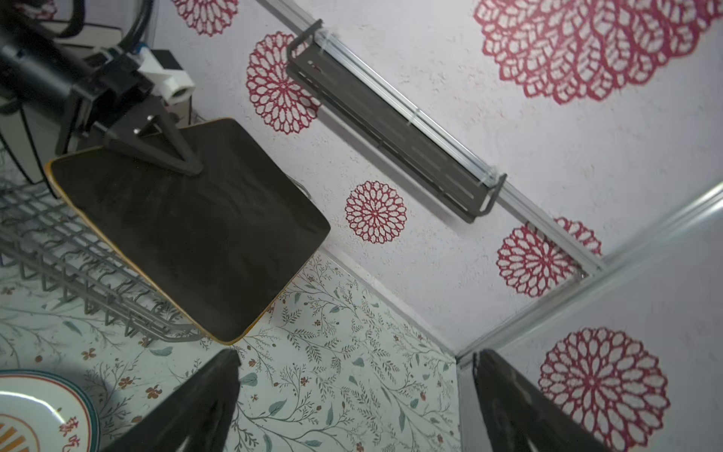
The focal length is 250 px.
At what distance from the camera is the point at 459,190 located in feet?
1.706

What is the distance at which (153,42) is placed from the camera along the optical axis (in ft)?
2.205

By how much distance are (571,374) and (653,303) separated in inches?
7.42

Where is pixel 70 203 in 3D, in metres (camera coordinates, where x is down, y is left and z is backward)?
(-0.012, 0.223, -0.195)

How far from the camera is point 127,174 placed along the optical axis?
23.0cm

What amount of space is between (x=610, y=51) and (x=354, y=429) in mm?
762

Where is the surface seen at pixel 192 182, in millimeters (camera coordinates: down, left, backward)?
(-37, 178, -272)

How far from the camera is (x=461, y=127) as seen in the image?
54.3cm

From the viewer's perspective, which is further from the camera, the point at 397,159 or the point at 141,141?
the point at 397,159

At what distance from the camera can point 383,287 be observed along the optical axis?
0.759 metres

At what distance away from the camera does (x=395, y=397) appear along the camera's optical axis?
53.4 centimetres

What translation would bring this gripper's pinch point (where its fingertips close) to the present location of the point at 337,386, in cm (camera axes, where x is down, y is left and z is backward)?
(24.7, 3.9, -38.8)

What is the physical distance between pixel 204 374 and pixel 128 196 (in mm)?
222

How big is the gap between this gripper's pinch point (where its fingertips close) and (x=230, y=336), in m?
0.174

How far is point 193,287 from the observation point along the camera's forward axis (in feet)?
0.729

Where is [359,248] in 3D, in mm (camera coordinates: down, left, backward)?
(77, -2, -740)

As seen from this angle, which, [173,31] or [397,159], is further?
[173,31]

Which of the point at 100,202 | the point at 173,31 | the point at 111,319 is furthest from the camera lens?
the point at 173,31

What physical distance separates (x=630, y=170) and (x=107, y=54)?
2.615 ft

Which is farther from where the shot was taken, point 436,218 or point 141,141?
point 436,218

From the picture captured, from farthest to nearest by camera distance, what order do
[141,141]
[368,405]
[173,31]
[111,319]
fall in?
[173,31]
[368,405]
[111,319]
[141,141]

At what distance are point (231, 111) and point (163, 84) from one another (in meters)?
0.434

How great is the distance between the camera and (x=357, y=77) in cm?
53.5

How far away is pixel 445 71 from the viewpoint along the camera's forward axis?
0.515m

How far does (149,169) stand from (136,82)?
0.239ft

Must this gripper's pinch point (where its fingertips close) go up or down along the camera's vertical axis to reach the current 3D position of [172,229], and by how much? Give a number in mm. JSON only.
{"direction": "up", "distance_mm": 42}

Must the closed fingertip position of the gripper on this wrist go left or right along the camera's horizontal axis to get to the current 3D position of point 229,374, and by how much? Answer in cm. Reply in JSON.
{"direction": "left", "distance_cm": 4.4}
